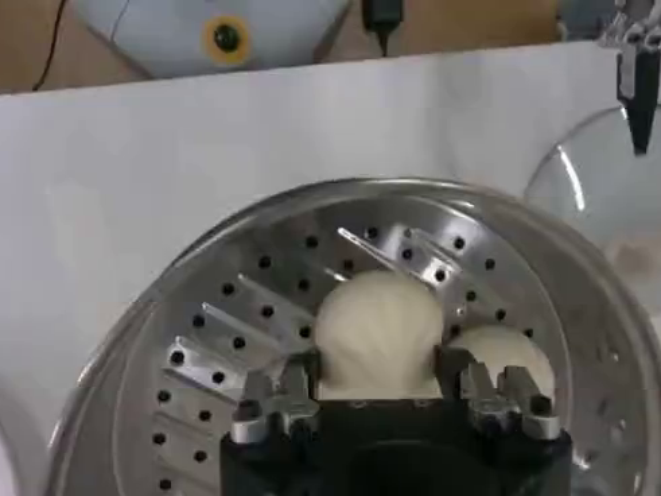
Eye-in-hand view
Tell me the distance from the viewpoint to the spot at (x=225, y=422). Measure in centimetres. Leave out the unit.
24.9
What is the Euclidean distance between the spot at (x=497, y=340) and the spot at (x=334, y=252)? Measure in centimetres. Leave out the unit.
10.5
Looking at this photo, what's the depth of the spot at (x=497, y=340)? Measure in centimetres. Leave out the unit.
24.4
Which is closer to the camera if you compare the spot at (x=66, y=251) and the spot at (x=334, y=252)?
spot at (x=334, y=252)
